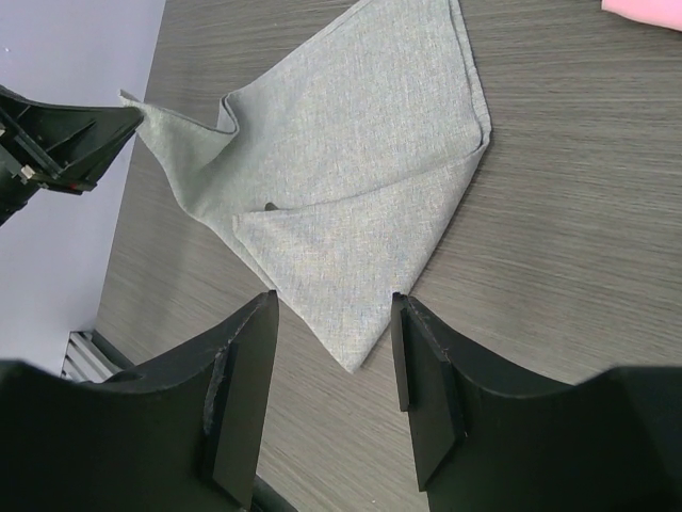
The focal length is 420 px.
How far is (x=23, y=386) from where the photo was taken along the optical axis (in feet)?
0.123

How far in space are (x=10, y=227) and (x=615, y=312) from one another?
2.529 feet

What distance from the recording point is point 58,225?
2.206ft

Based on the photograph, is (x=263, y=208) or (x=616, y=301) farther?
(x=263, y=208)

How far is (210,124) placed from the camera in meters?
0.536

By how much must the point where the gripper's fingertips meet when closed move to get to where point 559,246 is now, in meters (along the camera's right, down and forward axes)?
(0.150, -0.024, 0.132)

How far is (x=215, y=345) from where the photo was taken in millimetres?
95

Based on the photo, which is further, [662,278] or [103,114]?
[103,114]

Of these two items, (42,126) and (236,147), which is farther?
(236,147)

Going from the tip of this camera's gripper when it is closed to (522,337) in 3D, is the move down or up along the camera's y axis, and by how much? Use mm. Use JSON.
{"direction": "down", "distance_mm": 40}

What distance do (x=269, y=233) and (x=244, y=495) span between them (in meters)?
0.353

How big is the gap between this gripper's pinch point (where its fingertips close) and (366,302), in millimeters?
214

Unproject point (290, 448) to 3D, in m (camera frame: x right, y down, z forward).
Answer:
(-0.051, 0.190, 0.409)

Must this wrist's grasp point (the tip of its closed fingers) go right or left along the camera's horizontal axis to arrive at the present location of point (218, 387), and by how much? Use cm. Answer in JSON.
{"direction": "left", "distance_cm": 2.2}

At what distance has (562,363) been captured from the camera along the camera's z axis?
275mm

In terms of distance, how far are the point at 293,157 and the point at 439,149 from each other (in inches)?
6.52

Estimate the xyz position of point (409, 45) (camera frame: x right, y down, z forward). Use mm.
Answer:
(59, -184, 364)

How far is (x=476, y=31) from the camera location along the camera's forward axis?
0.331 meters

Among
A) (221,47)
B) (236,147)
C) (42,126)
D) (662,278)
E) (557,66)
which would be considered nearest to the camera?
(662,278)

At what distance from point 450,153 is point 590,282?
13.9cm

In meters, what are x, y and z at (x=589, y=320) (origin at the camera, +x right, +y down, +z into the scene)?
(0.160, 0.042, 0.268)

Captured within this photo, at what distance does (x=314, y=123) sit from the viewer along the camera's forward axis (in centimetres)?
42.4

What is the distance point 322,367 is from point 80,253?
1.789 ft

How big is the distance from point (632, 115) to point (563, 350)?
0.516 feet

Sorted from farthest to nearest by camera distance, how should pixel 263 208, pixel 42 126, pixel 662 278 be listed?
pixel 263 208, pixel 42 126, pixel 662 278

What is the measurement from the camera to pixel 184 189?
491mm

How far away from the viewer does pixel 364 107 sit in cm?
38.8
